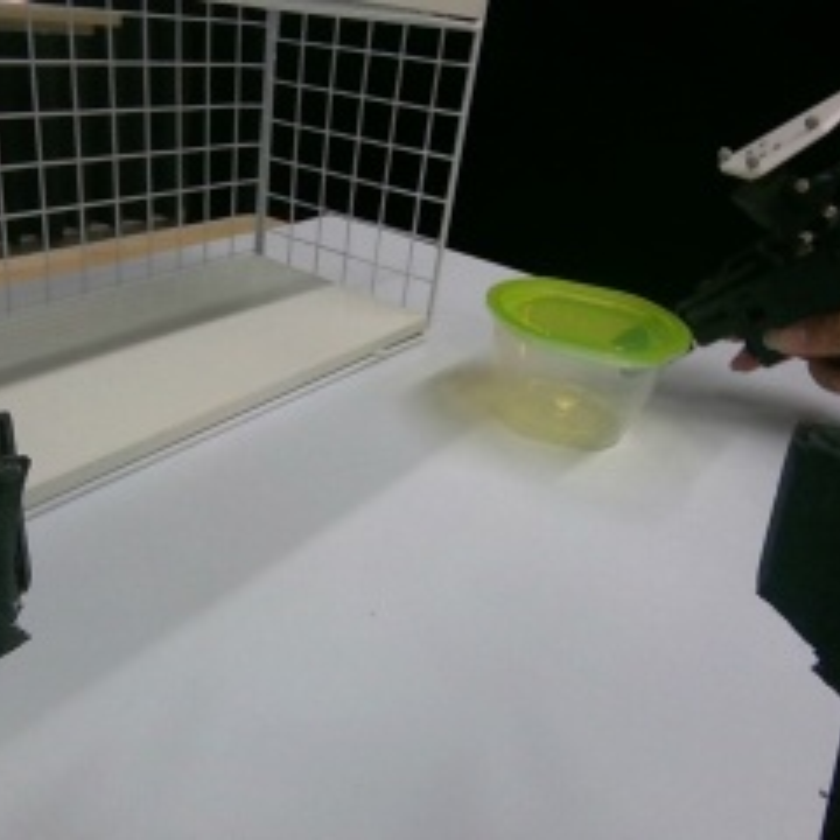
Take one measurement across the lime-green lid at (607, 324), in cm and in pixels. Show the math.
True size ≈ 10.7 cm
Opposite edges: (488, 291), (687, 347)
Size in pixels = √((687 − 488)² + (347 − 291)²) = 207 px
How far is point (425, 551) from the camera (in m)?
0.309
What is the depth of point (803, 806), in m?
0.221
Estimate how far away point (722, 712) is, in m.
0.249
